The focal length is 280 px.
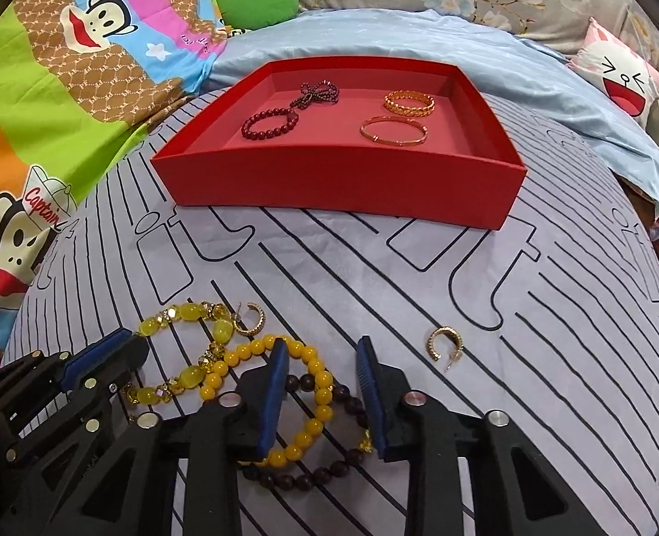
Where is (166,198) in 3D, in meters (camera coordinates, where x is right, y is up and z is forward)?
(-0.145, 0.063, 0.213)

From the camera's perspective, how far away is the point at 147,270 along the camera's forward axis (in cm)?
16.8

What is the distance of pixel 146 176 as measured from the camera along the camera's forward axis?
0.244 meters

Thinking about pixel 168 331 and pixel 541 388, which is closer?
pixel 541 388

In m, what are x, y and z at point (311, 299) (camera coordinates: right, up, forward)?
(-0.009, -0.016, 0.145)

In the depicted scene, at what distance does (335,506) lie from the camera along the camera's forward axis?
0.086 metres

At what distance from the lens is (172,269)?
0.166 meters

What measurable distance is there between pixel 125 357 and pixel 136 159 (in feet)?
0.922

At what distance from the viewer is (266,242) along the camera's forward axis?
0.554ft

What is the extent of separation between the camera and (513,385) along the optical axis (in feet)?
0.348

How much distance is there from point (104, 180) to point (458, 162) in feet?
1.285

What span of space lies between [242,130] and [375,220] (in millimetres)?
183

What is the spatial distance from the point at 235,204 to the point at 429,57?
1.357 ft

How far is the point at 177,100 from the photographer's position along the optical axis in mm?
391

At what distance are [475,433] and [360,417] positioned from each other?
2.23 inches

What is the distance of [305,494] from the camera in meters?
0.091

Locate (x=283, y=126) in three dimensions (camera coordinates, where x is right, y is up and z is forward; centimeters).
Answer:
(-4.3, 13.7, 24.3)

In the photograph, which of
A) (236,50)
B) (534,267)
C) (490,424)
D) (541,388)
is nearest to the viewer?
(490,424)

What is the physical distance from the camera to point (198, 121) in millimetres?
200

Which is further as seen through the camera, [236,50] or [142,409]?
[236,50]

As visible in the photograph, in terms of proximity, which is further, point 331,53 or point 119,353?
point 331,53

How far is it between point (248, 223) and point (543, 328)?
0.637 feet

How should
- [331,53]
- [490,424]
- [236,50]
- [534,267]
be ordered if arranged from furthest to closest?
[236,50] > [331,53] > [534,267] > [490,424]
